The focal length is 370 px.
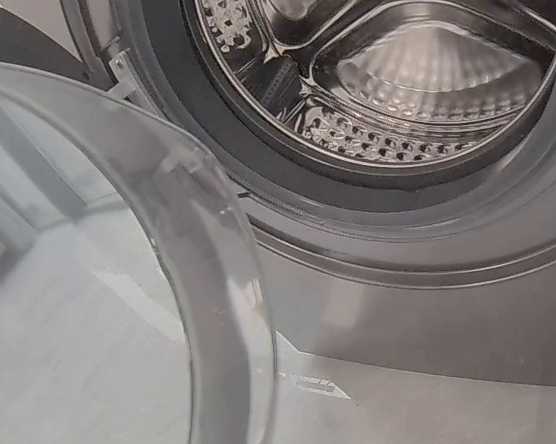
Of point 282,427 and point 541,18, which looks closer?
point 541,18

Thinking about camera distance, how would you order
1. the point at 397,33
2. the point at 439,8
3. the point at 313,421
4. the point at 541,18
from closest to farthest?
the point at 541,18 < the point at 439,8 < the point at 397,33 < the point at 313,421

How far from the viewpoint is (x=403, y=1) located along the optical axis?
42.2 centimetres

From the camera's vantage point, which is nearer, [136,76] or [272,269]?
[136,76]

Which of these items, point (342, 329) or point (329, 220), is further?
point (342, 329)

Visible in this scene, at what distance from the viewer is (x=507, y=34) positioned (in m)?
0.379

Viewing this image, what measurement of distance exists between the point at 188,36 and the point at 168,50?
2.7cm

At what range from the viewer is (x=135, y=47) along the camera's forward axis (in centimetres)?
29.0

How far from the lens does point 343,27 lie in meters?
0.489

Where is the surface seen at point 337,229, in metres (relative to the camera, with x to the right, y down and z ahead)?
(0.053, 0.006, 0.336)

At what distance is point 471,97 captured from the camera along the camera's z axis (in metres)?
0.445

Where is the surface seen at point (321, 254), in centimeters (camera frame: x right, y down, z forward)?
(4.3, 3.3, 37.8)

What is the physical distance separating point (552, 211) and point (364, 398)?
0.427m

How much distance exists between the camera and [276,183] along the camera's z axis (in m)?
0.346

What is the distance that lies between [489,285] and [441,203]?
0.322ft

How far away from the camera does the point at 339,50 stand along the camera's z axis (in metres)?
0.518

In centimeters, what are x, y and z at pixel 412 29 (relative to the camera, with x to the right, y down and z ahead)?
(16.3, -25.9, 44.6)

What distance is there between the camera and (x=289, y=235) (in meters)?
0.384

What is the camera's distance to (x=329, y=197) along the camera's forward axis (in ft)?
1.125

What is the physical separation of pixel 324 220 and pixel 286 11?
0.360 metres

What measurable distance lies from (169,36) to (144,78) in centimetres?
4.2

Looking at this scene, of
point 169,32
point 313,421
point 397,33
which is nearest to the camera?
point 169,32

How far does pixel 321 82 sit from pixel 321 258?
313 mm
